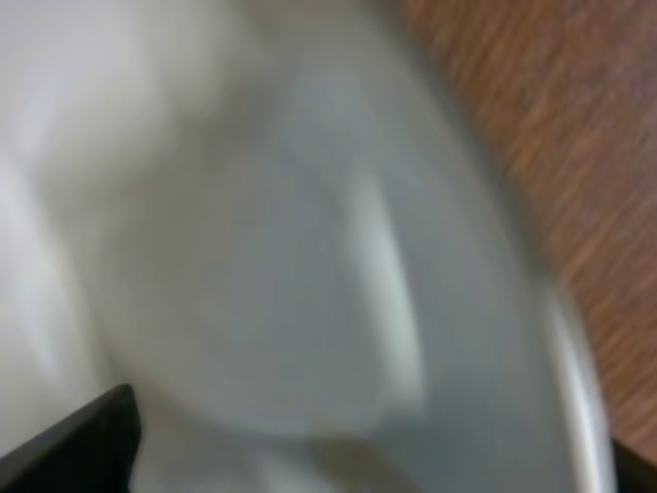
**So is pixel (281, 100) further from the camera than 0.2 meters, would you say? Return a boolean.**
False

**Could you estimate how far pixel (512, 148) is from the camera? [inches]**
Roughly 3.4 inches.

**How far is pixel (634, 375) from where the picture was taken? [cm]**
Roughly 8.6 centimeters.

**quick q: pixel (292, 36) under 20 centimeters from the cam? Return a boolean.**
True

